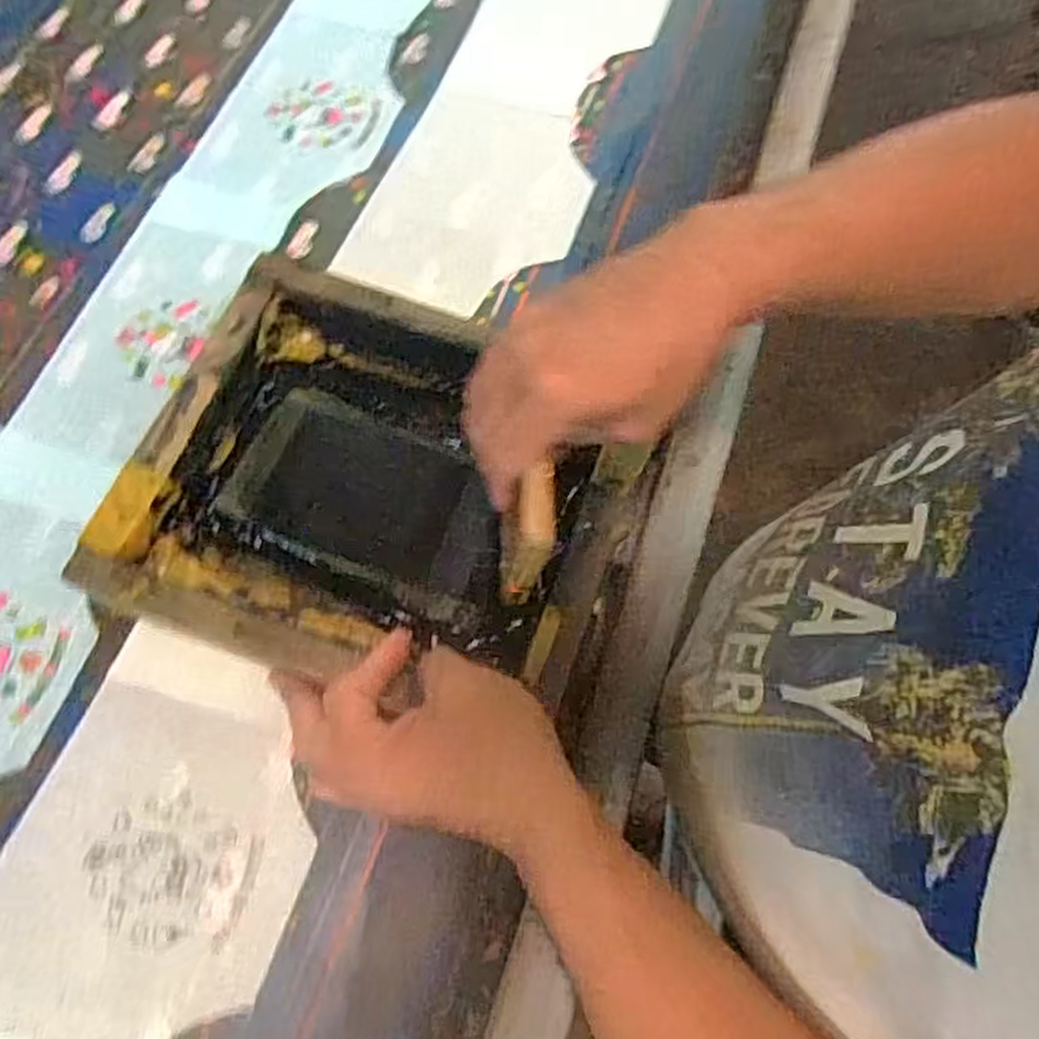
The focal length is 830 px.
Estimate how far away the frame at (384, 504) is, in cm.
51.3
